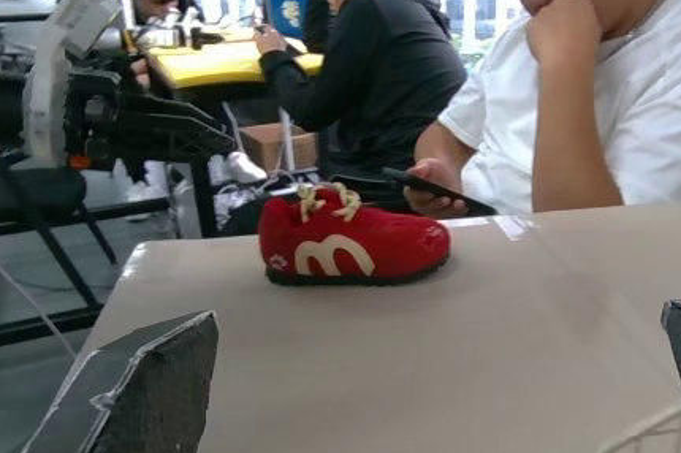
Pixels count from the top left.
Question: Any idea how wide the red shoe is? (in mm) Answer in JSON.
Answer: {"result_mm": 78}

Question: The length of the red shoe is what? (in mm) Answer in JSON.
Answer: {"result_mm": 155}

